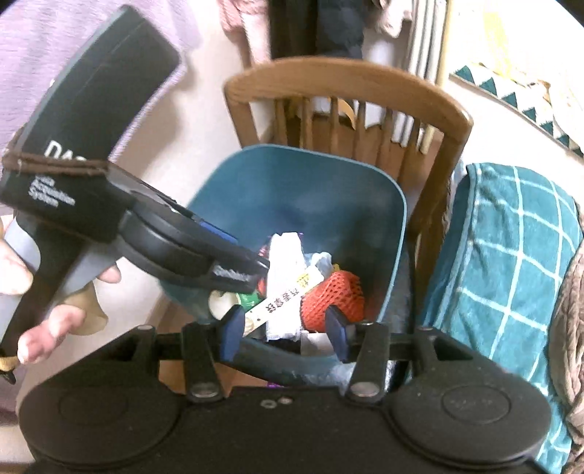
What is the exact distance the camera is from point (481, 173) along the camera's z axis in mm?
472

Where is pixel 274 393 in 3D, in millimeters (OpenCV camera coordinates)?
(-3, 34, 56)

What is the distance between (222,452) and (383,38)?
1.374 metres

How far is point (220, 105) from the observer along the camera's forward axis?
3.210 feet

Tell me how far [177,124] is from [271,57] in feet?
1.556

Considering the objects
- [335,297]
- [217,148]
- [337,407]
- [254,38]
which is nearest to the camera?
[337,407]

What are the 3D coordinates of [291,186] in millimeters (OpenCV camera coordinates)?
(3, -86, 372)

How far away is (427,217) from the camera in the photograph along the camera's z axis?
541mm

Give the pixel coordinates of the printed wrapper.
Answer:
(288, 299)

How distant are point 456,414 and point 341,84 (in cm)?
48.9

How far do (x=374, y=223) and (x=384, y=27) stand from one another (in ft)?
2.889

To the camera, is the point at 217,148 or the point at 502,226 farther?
the point at 217,148

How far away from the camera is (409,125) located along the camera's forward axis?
119.3 cm

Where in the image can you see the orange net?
[334,295]

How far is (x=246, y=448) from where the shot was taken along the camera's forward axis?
39mm

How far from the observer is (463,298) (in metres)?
0.375

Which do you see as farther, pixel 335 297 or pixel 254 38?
pixel 254 38

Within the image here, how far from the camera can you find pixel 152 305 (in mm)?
967

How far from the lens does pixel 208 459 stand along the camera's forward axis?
0.035 m
